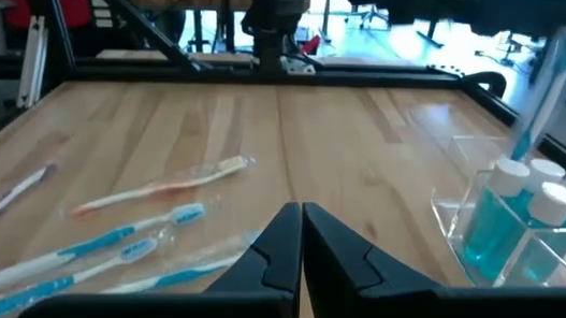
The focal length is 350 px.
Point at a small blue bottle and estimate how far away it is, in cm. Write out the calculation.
Location: (492, 223)
Endpoints: (472, 212), (516, 225)
Size in pixels = sqrt((516 - 472)**2 + (225 - 212)**2) = 46 px
Actual size ~ 3.8 cm
Distance = focal length * actual size / size in pixels = 350 * 3.8 / 46 = 28.9 cm
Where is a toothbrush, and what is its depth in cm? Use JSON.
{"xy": [186, 213], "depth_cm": 32.6}
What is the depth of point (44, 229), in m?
0.308
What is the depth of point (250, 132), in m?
0.474
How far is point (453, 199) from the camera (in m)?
0.373
